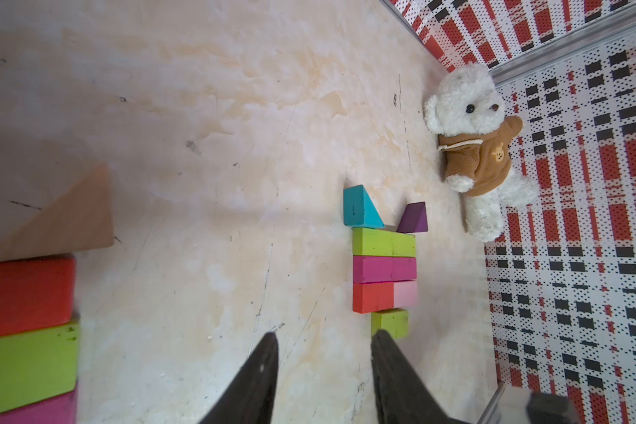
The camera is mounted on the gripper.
Operator: how far left or right do the fingers have to go to be in line with the pink brick at (404, 287)
Robot: Right: 106 millimeters.
Operator: Robot, how far forward along the tool axis is the pink brick at (404, 287) from your fingertips?
Robot: 176 millimeters.
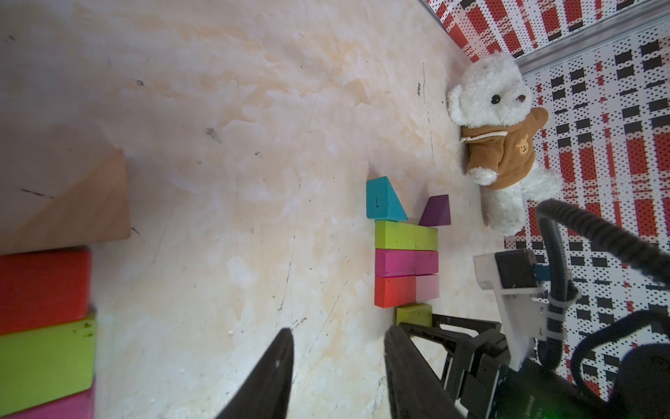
Operator: how far left or right do the fingers have to go to be in line with the pink brick at (426, 281)
Robot: Right: 116 millimeters.
Operator: Robot, how far forward along the tool axis is the pink brick at (426, 281) from your fingertips?
Robot: 173 millimeters.
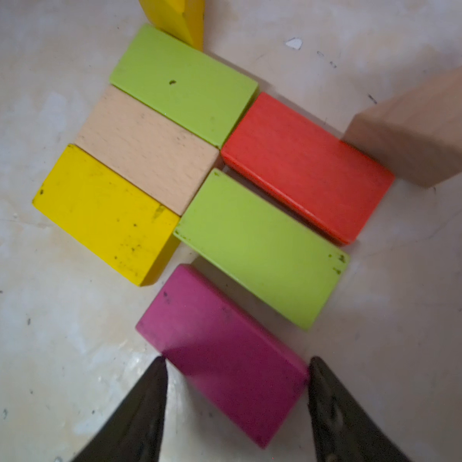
Operator: how far left or right do the fingers have to go to be in line with the magenta block at (242, 368)
Robot: Right: 3 millimeters.
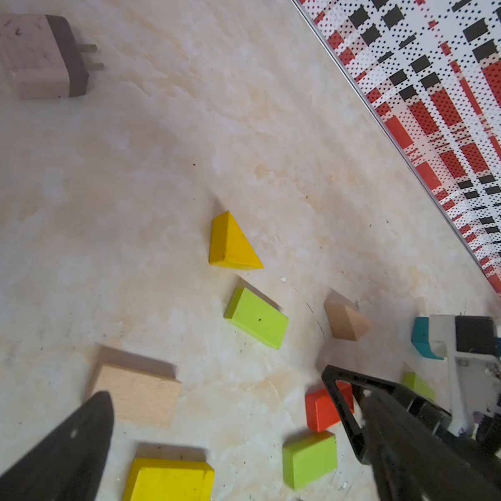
Operator: how far left or right do the fingers have to go to be in line with the yellow brick at (159, 479)
Robot: Left: 53 millimeters.
